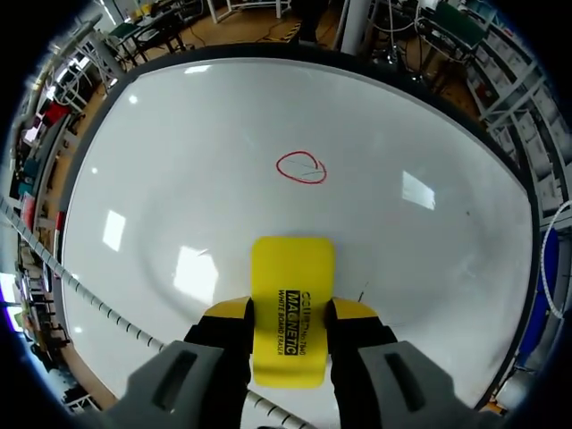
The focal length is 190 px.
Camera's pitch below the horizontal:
78°
